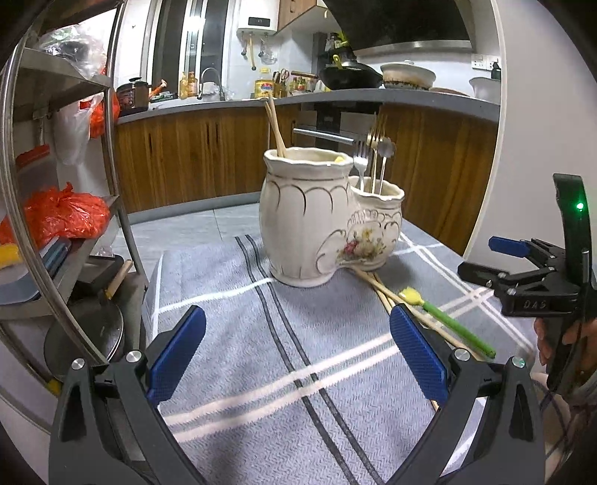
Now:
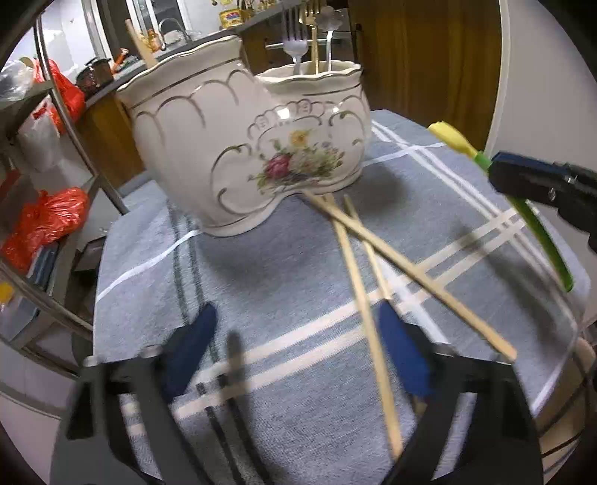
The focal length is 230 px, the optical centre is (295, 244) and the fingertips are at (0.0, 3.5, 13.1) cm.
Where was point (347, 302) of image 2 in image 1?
[387, 332]
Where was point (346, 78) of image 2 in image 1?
[398, 201]
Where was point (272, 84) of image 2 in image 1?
[360, 195]
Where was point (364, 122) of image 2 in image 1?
[400, 229]
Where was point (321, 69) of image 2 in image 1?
[376, 185]
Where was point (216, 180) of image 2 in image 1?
[322, 247]
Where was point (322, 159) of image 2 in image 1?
[373, 248]
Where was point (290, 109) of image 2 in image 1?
[365, 213]
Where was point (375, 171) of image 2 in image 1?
[393, 260]
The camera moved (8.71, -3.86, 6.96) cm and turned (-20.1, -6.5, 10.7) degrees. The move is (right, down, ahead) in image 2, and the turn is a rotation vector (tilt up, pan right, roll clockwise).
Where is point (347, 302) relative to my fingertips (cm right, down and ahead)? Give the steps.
In image 1: (387, 332)
Lens distortion: too large to triangulate
Estimated depth ≈ 12.6 cm
Right of the camera ≈ 3.0 cm
Down from the camera ≈ 3.3 cm
Offset = (right, down, depth) - fingertips = (3.0, 3.3, 12.6) - (0.0, 3.5, 13.1) = (3.0, -0.2, -0.5) cm
Would closing now pinch that exact spot? maybe
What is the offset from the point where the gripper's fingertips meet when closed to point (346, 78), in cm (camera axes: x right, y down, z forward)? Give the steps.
In image 1: (398, 201)
Lens distortion: too large to triangulate
Estimated depth ≈ 11.4 cm
Right of the camera ≈ 3.2 cm
Down from the camera ≈ -10.5 cm
Offset = (right, down, depth) - fingertips = (3.2, -10.5, 11.4) - (0.0, 3.5, 13.1) = (3.2, -14.0, -1.7) cm
Would closing now pinch that exact spot? no
